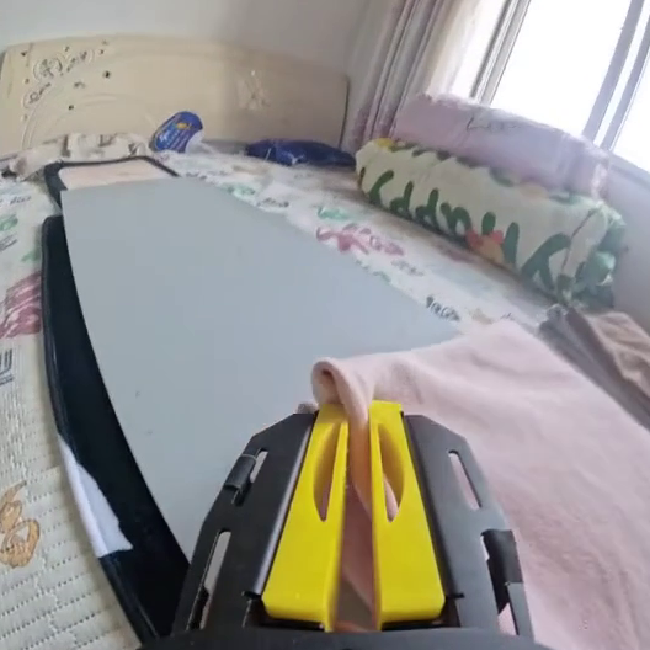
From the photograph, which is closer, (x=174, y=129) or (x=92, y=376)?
(x=92, y=376)

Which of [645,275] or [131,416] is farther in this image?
[645,275]

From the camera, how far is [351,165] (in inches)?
89.09

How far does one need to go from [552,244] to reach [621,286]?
72.0 centimetres

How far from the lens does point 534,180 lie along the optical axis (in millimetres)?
1077

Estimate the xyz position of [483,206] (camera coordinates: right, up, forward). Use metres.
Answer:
(0.545, 0.442, 1.127)

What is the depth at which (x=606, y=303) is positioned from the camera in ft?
3.529

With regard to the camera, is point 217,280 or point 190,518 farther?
point 217,280

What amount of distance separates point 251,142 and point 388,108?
924mm

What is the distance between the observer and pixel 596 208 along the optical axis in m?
0.905

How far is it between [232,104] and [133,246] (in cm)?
193.6

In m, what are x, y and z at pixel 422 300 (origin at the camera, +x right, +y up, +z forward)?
(0.196, 0.053, 0.685)

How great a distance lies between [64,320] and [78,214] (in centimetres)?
55.9

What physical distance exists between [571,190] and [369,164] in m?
0.873

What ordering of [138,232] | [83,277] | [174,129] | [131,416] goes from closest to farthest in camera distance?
1. [131,416]
2. [83,277]
3. [138,232]
4. [174,129]

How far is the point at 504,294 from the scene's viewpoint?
0.892 m

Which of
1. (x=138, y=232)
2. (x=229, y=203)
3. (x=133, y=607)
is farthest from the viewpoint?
(x=229, y=203)

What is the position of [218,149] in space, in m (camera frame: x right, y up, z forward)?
(-0.672, 1.118, 2.020)

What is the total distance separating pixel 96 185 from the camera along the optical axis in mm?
1077

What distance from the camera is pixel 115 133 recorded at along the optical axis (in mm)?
1580

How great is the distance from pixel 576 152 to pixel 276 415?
1.327 m

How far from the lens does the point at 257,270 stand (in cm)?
63.3

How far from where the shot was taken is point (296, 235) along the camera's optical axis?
84.3 centimetres
